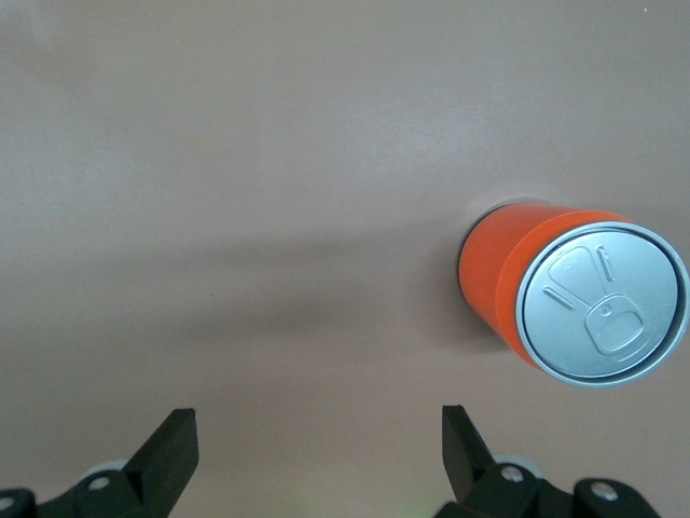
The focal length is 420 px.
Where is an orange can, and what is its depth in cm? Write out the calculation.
Location: (580, 288)
Edges: (533, 365), (613, 213)
Apparent span = sqrt((613 - 533)^2 + (365 - 213)^2) = 172 px
Real span: about 16.4 cm
Depth = focal length * real span / apparent span = 420 * 16.4 / 172 = 40.0 cm
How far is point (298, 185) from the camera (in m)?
0.586
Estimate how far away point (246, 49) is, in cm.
55.5
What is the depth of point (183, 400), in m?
0.650
